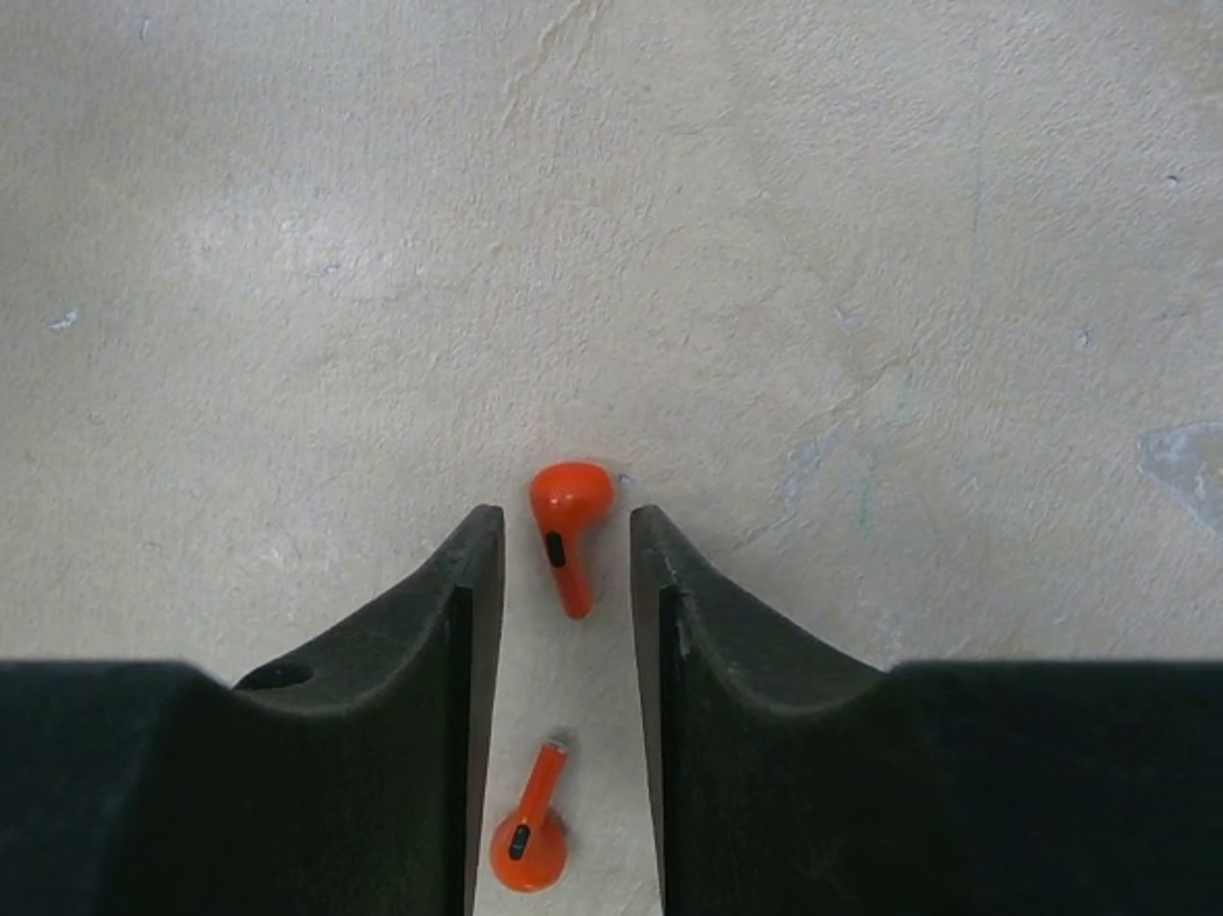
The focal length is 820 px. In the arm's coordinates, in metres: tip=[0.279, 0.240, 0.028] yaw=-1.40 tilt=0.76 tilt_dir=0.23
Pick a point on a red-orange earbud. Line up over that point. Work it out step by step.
Red-orange earbud: at (571, 494)
Spot straight below the gripper: (568, 518)
Offset right in the image ≈ 0.000 m
Offset up in the image ≈ 0.004 m
Image right, in the arm's axes = (cos(yaw), sin(yaw)) = (cos(-1.40), sin(-1.40)) = (0.170, -0.985)
Image up, in the arm's axes = (-sin(yaw), cos(yaw)) = (0.985, 0.170)
Move = offset right × image right + offset up × image up = 0.000 × (0.170, -0.985) + 0.004 × (0.985, 0.170) = (0.004, 0.001) m
Target = tip + move = (0.279, 0.240) + (0.004, 0.001) = (0.283, 0.241) m
Distance to move = √(0.004² + 0.001²) = 0.004 m
Lined up to begin with (within 0.02 m)? 0.004 < 0.02, so yes
